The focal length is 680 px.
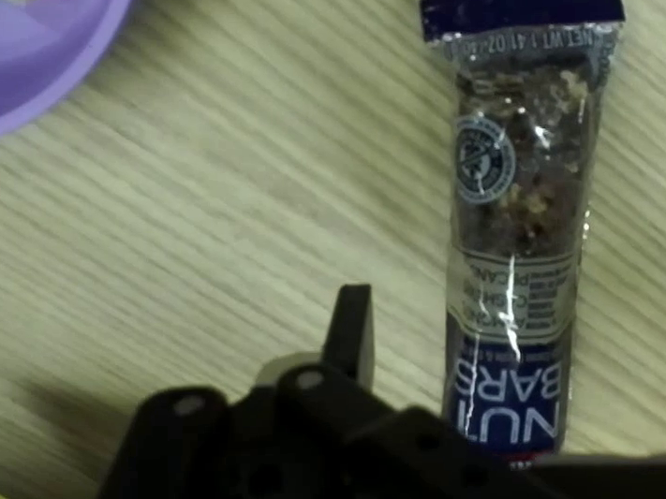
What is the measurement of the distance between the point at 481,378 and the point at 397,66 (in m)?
0.083

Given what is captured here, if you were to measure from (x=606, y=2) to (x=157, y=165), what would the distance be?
0.120 meters

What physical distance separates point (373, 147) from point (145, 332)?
8.7 centimetres

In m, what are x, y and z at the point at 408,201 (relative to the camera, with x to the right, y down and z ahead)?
(0.020, -0.013, 0.181)

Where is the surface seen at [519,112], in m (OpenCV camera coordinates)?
(0.041, -0.031, 0.148)

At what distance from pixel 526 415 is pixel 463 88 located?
87 millimetres

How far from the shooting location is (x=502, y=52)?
14.8 centimetres

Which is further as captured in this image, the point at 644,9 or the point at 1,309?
the point at 1,309

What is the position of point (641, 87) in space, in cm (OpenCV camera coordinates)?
(7.7, -4.0, 16.1)

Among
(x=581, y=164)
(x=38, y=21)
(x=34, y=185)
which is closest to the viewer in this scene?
(x=581, y=164)

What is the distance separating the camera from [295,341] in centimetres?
20.2

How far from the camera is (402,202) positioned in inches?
7.16

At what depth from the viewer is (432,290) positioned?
0.624ft

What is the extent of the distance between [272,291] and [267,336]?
14 millimetres

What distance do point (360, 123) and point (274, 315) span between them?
0.202 feet

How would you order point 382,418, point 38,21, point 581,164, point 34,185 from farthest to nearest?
point 34,185, point 38,21, point 581,164, point 382,418

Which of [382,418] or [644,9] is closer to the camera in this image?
[382,418]

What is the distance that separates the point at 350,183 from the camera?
18.2 centimetres

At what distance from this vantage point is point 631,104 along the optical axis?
0.163 meters

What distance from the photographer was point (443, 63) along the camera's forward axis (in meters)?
0.167

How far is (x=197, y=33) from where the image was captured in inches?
6.86

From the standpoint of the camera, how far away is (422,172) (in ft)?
0.584

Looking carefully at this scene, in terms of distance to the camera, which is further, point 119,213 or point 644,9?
point 119,213
